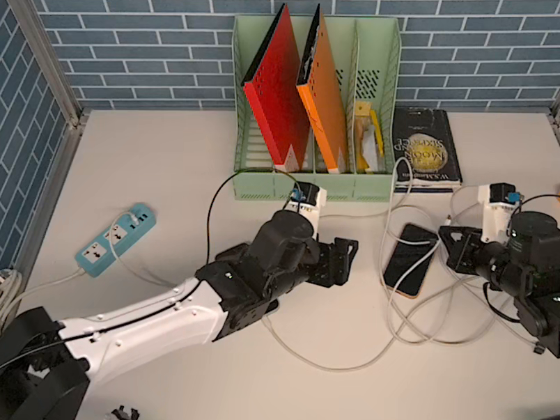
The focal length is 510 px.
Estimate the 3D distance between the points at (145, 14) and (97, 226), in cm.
44.6
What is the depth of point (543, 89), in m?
1.238
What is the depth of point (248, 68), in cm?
87.6
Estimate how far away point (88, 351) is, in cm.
46.1
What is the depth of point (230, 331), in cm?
61.8
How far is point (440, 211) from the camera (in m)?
1.076
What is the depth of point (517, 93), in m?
1.251
